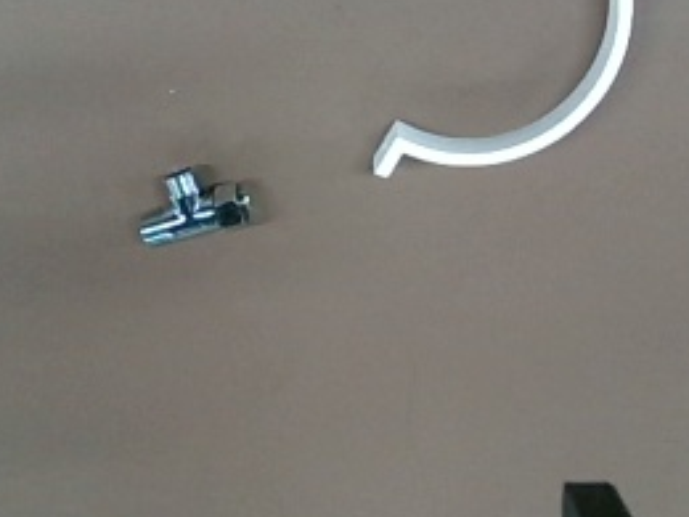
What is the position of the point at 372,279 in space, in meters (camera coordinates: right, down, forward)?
(0.015, 0.011, 0.578)

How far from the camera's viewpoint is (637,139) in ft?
1.781

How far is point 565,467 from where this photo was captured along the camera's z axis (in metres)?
0.618

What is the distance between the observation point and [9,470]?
2.069 feet

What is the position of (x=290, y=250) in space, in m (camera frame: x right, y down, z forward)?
(-0.030, -0.005, 0.573)

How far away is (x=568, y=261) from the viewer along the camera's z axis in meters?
0.570

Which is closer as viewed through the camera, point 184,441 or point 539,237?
point 539,237

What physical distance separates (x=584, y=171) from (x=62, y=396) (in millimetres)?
325

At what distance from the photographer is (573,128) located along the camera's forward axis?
0.541 metres

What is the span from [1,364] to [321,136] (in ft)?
0.764

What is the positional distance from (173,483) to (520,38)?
330mm

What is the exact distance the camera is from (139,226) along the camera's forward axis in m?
0.570

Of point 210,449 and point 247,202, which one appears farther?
point 210,449

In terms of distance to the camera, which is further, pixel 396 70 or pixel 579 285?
pixel 579 285

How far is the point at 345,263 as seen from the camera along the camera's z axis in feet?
1.885

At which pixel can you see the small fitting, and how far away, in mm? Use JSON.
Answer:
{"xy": [192, 213], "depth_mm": 547}

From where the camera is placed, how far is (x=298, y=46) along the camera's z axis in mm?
530

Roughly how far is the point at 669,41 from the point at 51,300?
1.203ft
